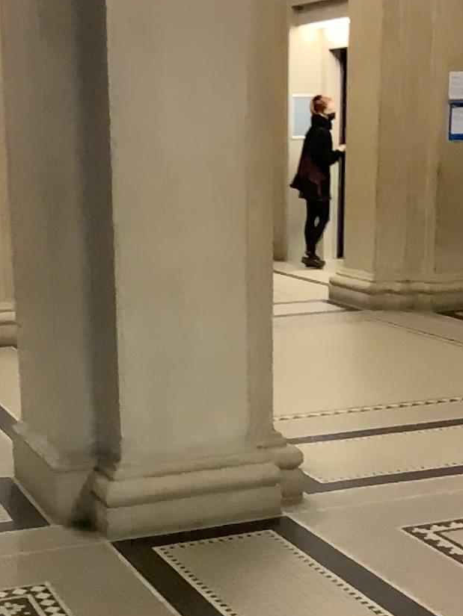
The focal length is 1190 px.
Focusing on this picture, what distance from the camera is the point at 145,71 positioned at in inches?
166

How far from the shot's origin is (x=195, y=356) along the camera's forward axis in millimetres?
4437

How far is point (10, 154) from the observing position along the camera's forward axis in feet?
14.7

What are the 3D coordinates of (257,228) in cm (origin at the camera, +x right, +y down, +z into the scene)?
(10, -31, 463)

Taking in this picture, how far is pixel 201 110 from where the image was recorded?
14.2ft

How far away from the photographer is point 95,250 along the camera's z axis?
4.28 metres

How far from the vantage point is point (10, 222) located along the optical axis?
4.60 m

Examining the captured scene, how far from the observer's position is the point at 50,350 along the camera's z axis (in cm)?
463

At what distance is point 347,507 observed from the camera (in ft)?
15.2

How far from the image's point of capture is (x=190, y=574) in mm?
3949
